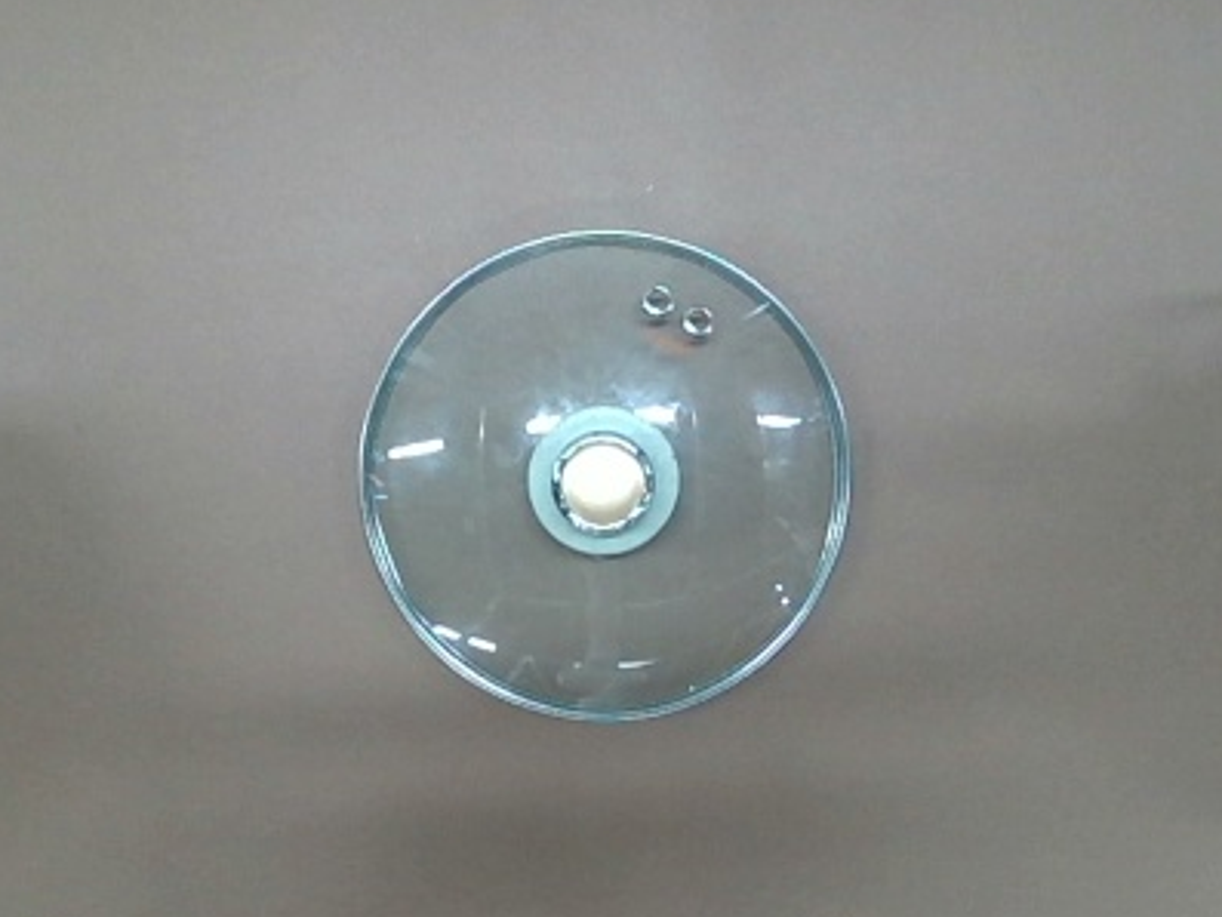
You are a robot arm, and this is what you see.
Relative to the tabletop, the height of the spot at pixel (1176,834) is 0 mm.
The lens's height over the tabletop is 587 mm.
